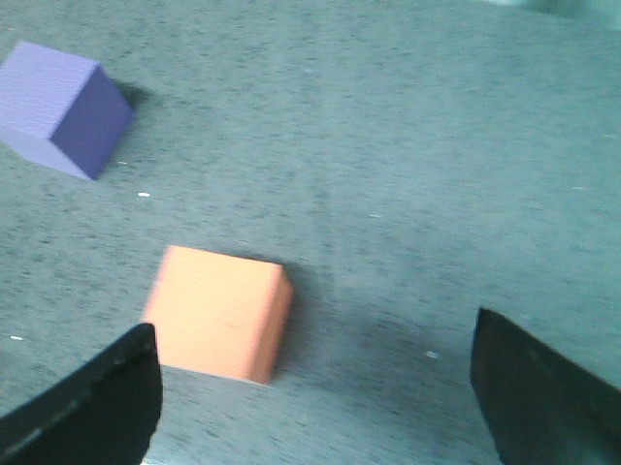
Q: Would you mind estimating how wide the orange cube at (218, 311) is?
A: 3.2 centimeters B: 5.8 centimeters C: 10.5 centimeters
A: B
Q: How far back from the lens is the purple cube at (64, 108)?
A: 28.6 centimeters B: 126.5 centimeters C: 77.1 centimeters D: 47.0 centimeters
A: A
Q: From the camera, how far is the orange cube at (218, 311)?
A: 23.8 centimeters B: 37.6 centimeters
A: A
